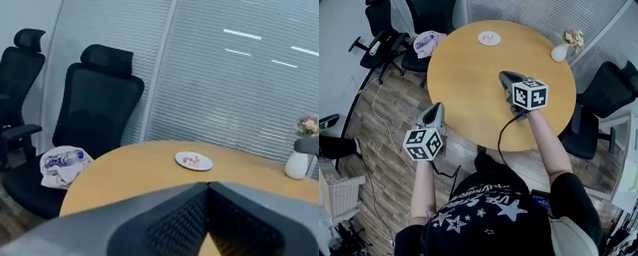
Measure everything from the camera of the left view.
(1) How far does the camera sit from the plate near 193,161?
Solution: Approximately 71.6 cm.
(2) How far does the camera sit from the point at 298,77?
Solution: Approximately 75.7 cm.
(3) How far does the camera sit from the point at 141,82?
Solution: Approximately 107.2 cm.
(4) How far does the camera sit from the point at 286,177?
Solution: Approximately 68.0 cm.
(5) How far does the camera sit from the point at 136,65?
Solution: Approximately 112.4 cm.
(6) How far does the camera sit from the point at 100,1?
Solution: Approximately 114.3 cm.
